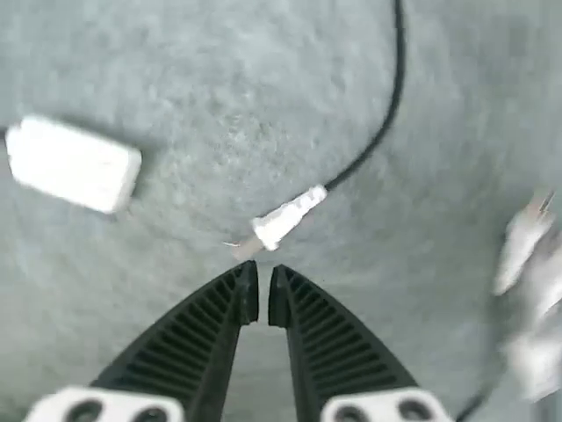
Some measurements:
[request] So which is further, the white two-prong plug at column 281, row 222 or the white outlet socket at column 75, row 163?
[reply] the white two-prong plug
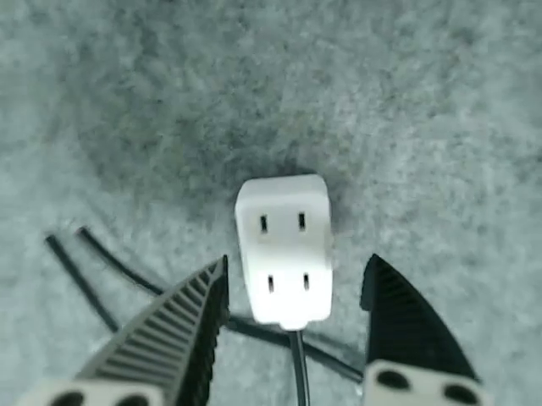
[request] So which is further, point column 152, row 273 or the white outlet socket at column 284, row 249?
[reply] point column 152, row 273
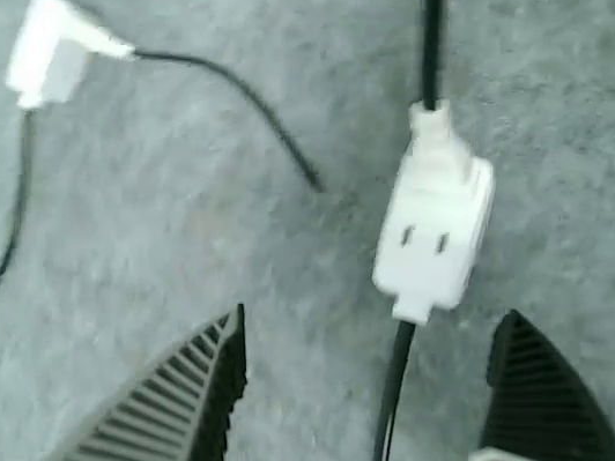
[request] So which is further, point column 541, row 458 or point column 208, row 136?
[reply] point column 208, row 136
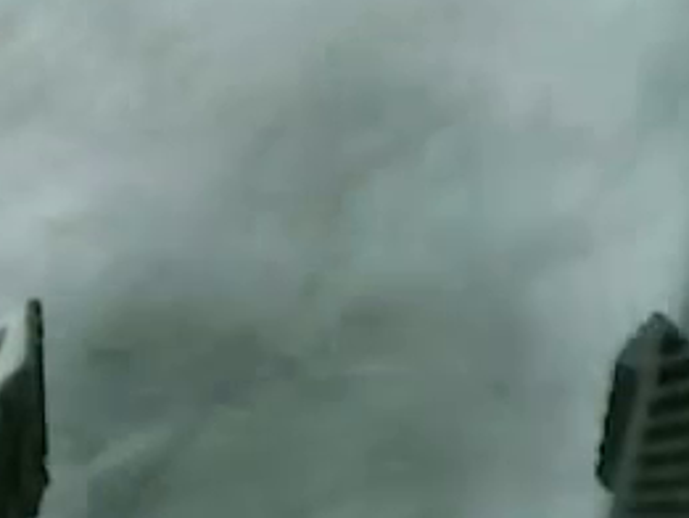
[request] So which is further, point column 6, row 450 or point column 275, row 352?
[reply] point column 275, row 352
